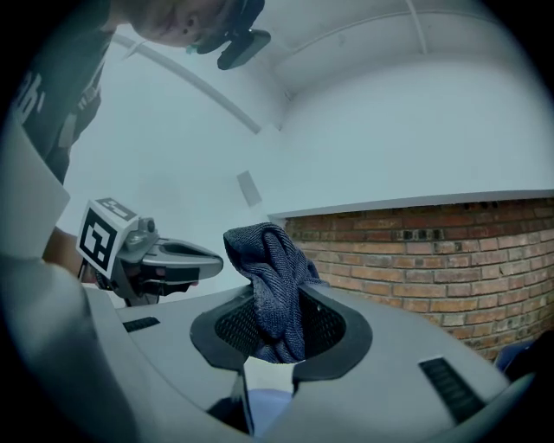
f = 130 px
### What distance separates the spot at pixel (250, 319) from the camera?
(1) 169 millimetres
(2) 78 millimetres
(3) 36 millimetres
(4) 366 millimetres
(2) 78 millimetres

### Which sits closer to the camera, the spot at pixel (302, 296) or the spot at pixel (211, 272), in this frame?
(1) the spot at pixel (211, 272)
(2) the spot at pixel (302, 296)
(2) the spot at pixel (302, 296)

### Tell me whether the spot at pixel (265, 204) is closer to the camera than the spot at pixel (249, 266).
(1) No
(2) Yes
(1) No

